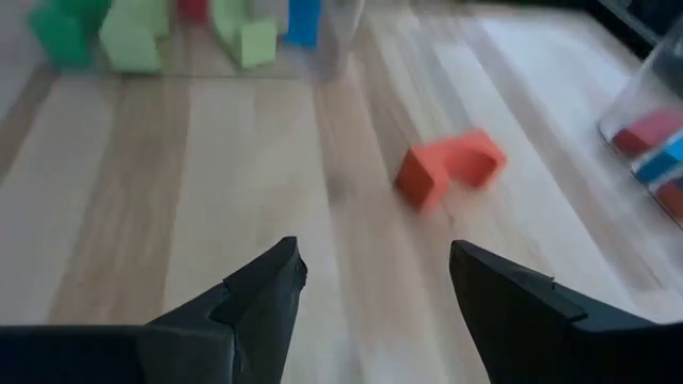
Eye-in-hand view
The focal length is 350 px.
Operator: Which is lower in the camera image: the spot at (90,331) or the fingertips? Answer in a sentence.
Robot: The spot at (90,331) is lower in the camera image.
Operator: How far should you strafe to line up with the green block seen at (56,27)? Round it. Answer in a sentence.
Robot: Taken left-right from the claw, the green block seen at (56,27) is located 21 cm to the left.
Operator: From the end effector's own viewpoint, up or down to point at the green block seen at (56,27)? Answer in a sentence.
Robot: Per the wrist feed, pointing the jaws at the green block seen at (56,27) needs a move up.
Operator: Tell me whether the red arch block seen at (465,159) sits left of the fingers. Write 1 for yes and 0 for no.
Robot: 0
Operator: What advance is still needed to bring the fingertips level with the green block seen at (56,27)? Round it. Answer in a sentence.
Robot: Along the gripper's pointing direction, the green block seen at (56,27) lies ahead of the fingertips by 16 cm.
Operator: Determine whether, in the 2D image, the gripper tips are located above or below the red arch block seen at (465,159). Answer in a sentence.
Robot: The gripper tips appear below the red arch block seen at (465,159) in the 2D image.
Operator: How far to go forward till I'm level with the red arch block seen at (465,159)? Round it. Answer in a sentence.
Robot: The forward distance from the fingertips along the gripper's pointing direction to the red arch block seen at (465,159) is 13 cm.
